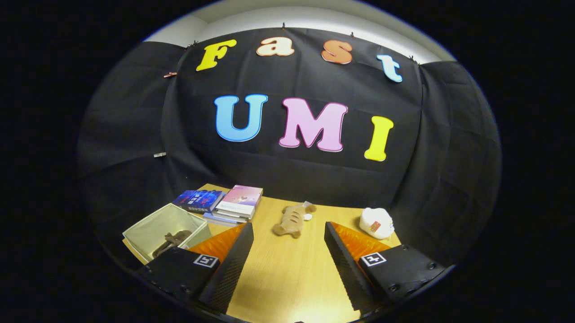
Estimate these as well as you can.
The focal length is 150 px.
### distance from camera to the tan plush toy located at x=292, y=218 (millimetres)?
580 mm

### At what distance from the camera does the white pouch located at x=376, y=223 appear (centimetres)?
46.4 cm

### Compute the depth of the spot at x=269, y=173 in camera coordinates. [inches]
34.6 in

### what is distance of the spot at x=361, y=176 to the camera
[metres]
0.827 m

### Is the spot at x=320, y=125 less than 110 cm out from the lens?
yes

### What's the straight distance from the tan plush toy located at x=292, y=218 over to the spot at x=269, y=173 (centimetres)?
38.5 cm

